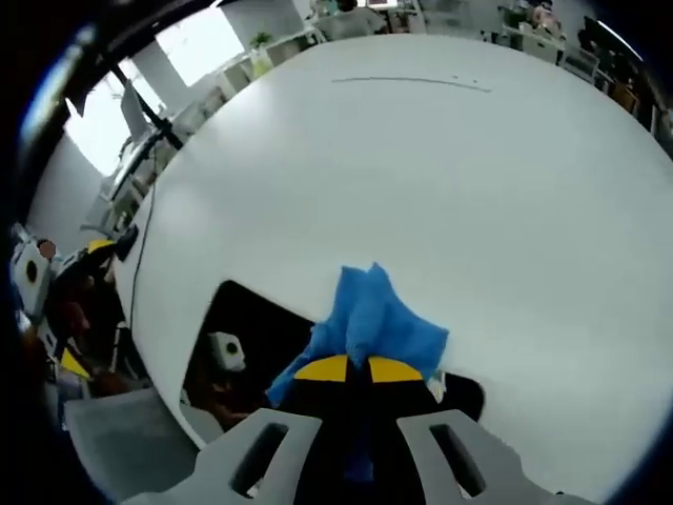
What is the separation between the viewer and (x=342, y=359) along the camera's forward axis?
0.330ft

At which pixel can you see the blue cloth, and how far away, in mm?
(368, 321), 111 mm

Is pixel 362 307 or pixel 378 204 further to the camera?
pixel 378 204

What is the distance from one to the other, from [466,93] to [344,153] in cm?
22.9

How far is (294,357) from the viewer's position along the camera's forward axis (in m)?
0.139

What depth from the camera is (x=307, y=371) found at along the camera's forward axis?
3.48 inches

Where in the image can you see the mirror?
(252,337)

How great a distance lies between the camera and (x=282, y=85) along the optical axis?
422mm

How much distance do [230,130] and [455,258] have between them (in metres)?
0.473

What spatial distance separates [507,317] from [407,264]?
81mm

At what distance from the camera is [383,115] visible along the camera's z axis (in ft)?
0.777

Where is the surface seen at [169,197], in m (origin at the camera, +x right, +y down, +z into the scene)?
(-0.358, -0.121, 0.331)

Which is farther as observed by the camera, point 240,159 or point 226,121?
point 226,121

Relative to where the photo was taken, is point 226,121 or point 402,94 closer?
point 402,94

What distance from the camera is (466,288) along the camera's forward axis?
0.132m

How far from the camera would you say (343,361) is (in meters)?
0.098

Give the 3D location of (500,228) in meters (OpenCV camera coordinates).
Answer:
(0.119, -0.022, 0.141)

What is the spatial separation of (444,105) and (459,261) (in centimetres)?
22.5

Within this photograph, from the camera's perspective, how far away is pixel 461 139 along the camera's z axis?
0.189 meters
